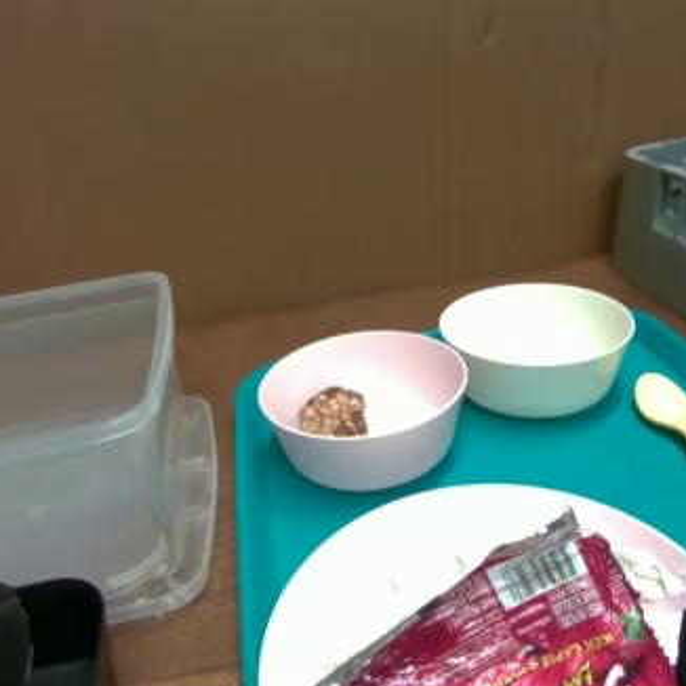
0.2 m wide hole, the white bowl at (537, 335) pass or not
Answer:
Yes.
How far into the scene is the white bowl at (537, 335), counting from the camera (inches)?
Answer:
About 18.7 in.
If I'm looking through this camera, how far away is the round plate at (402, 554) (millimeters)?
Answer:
About 308 mm.
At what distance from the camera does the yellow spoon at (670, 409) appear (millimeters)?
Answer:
About 388 mm.
